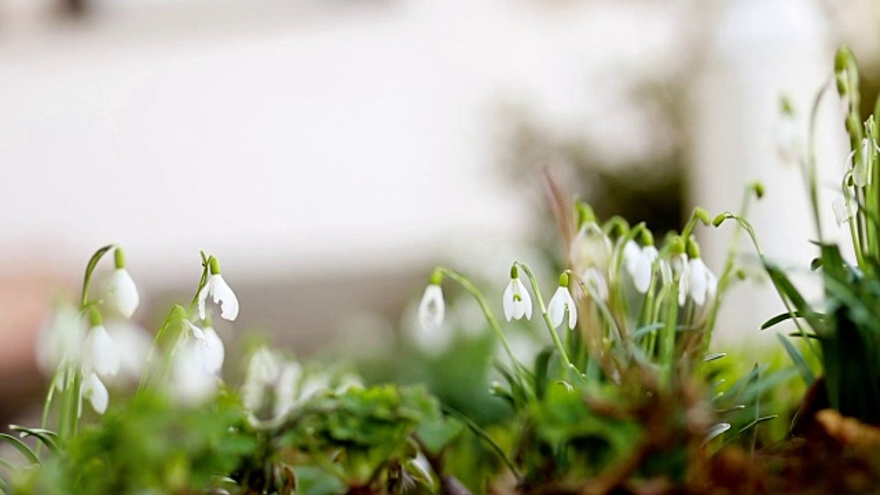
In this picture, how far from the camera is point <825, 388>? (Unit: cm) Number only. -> 59
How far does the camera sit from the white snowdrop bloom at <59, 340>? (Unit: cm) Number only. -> 70
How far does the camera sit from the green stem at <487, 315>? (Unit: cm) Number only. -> 65
